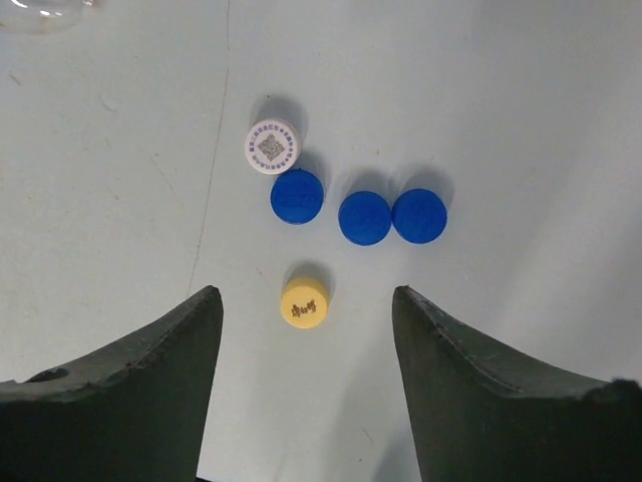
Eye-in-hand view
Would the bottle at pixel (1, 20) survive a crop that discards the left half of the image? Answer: no
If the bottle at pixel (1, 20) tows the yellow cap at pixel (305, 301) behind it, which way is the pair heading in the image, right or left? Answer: left
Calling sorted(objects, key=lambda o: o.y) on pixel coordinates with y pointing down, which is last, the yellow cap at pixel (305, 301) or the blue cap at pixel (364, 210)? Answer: the yellow cap
